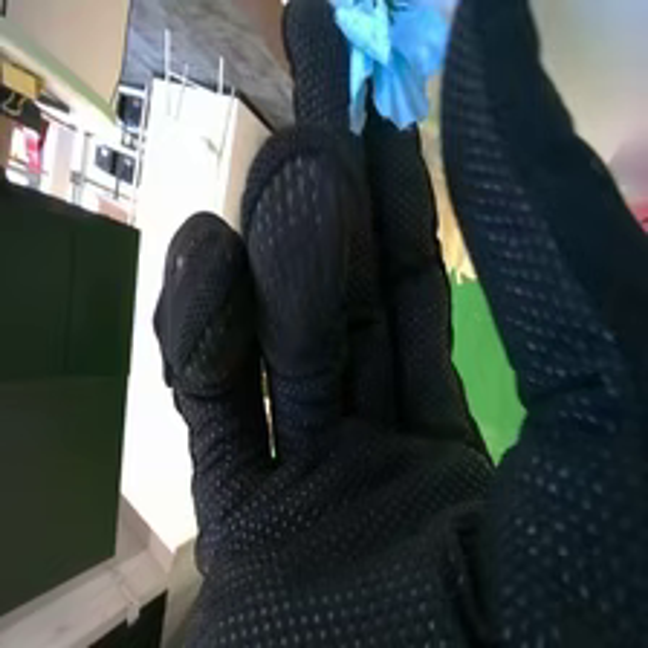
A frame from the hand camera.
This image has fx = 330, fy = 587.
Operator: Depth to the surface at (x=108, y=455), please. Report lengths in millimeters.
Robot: 588 millimeters
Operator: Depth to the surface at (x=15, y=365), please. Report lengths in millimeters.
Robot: 469 millimeters
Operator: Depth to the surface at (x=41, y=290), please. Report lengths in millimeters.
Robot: 489 millimeters
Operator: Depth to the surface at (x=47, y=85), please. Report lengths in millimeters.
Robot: 408 millimeters
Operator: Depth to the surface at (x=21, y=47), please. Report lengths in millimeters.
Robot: 342 millimeters
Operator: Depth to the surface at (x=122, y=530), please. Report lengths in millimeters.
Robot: 3215 millimeters
